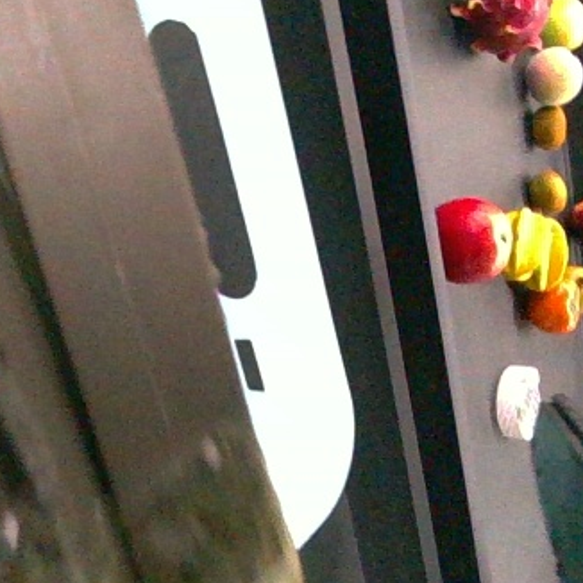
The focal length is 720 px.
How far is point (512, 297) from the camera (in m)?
1.04
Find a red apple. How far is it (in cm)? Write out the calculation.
Pixel: (474, 231)
Endpoints: (469, 196), (482, 280)
Size in pixels = sqrt((482 - 469)^2 + (280 - 196)^2) = 85 px
Real size ≈ 9.4 cm
Depth = focal length * real size / size in pixels = 720 * 9.4 / 85 = 79.6 cm
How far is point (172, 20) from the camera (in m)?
0.27
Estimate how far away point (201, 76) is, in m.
0.27
